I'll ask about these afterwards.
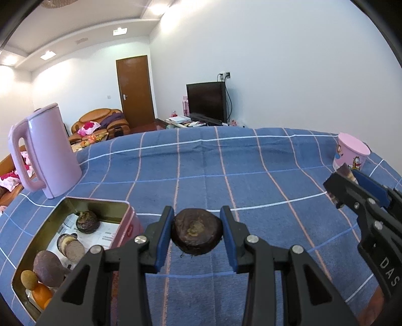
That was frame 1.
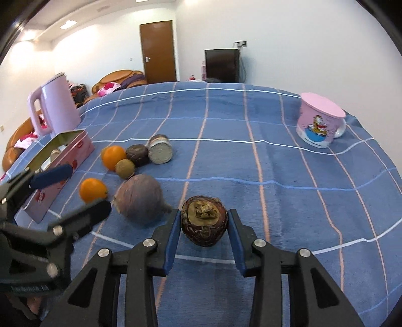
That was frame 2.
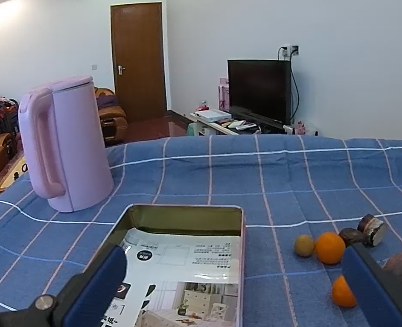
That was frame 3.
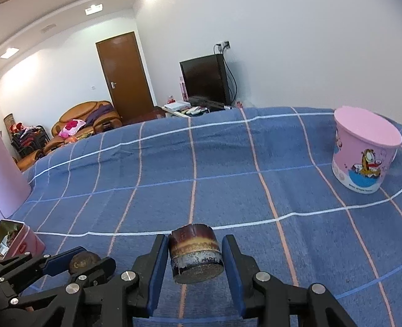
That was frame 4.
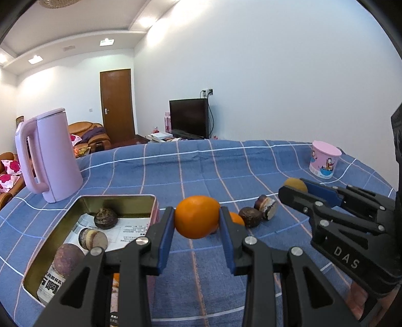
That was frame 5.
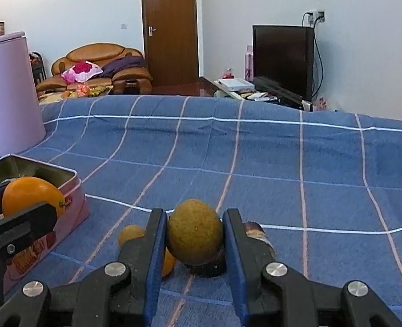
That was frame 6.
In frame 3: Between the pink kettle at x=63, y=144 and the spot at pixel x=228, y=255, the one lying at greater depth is the pink kettle at x=63, y=144.
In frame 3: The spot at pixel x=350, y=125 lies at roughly 1330 mm from the camera.
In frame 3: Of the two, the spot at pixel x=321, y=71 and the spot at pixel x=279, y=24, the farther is the spot at pixel x=279, y=24.
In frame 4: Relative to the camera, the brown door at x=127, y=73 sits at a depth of 3644 mm.
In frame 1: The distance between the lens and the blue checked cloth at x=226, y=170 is 299 mm.
